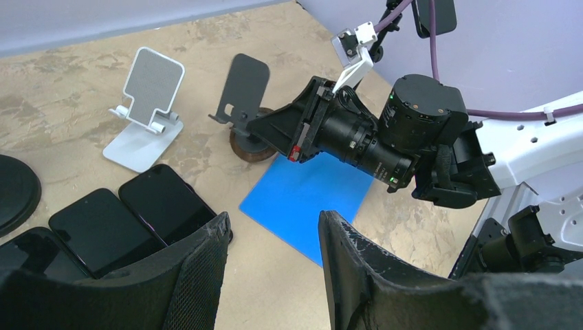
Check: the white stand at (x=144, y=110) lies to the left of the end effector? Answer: yes
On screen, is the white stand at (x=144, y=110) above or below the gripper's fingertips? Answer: The white stand at (x=144, y=110) appears above the gripper's fingertips in the camera image.
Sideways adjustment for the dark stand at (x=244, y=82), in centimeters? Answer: Roughly 6.0 centimeters left.
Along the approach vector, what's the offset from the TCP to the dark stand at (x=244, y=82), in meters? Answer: Roughly 0.264 meters ahead of the tips.
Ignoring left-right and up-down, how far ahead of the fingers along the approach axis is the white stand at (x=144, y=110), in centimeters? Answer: The white stand at (x=144, y=110): 23.3 centimeters.
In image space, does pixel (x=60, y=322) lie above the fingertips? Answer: No.
